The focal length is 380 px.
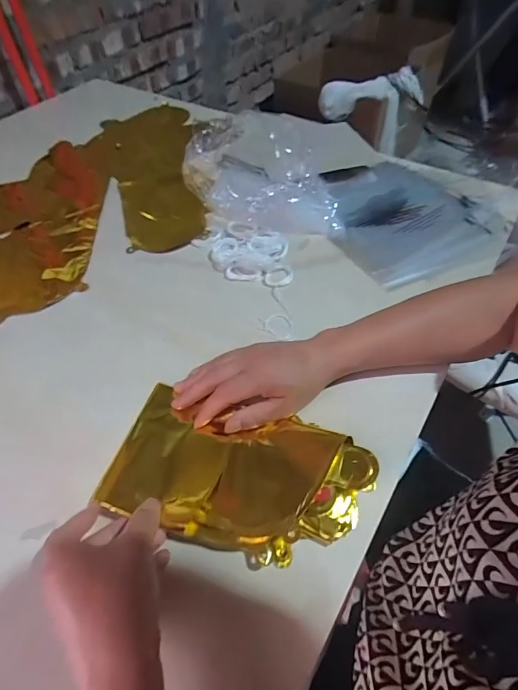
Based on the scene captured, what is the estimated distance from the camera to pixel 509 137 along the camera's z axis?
2144 millimetres

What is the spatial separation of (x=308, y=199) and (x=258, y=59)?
1500 millimetres

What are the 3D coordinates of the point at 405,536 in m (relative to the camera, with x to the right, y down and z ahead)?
(0.144, 0.190, 0.372)

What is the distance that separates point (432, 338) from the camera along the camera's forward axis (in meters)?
0.38

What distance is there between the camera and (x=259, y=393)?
1.164 feet

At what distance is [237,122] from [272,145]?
6.5 cm

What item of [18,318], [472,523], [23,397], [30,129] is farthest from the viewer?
[30,129]

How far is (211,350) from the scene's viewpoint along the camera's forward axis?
451mm

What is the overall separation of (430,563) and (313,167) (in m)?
0.55

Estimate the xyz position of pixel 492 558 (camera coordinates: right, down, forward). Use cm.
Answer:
(14.9, 13.8, 24.3)

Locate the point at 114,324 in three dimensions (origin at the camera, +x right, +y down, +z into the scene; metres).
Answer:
(-0.178, -0.025, 0.461)

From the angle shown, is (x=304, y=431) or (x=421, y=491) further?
(x=421, y=491)

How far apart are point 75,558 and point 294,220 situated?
0.47 m

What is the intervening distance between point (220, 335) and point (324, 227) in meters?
0.23

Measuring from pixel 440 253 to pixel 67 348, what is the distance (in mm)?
494

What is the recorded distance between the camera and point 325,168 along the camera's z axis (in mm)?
617

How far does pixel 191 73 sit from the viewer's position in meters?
1.30

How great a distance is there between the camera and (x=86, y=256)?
0.54 metres

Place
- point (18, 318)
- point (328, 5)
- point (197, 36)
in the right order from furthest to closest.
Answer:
point (328, 5) → point (197, 36) → point (18, 318)

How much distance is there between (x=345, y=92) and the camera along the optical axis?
5.036 ft

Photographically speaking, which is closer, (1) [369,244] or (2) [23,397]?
(2) [23,397]

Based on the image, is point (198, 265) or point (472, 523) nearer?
point (472, 523)

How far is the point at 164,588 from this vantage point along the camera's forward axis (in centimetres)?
28.6
